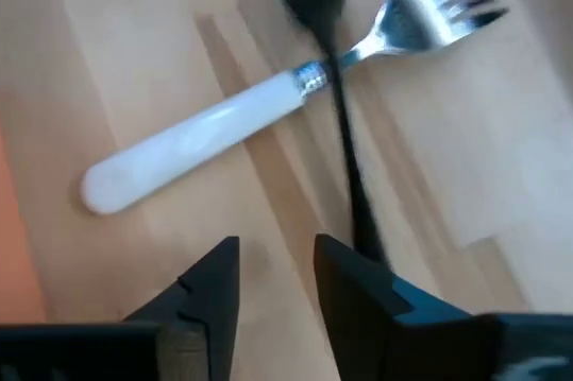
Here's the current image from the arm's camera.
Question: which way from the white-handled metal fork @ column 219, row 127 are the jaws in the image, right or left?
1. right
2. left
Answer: 1

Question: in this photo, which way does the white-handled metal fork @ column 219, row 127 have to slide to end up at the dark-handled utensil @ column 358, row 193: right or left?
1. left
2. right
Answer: 2

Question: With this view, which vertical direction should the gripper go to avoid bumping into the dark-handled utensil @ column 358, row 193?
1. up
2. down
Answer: 2

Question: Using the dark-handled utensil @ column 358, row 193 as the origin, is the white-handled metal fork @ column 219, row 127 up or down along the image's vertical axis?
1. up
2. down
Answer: 1

